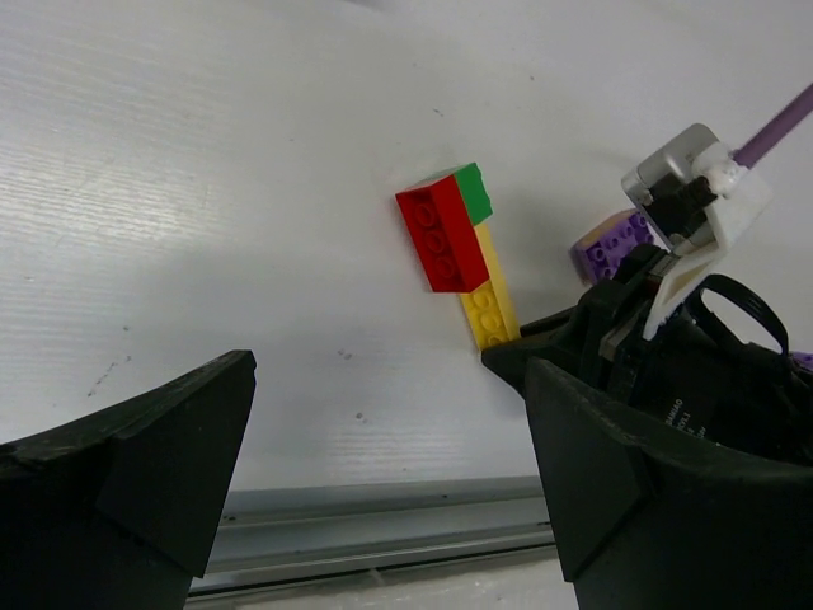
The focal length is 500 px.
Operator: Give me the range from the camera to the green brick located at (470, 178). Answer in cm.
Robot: 28.5
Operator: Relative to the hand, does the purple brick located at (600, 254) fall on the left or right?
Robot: right
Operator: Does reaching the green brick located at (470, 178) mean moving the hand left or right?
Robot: right
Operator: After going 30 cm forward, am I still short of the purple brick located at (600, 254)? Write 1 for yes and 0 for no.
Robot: 0
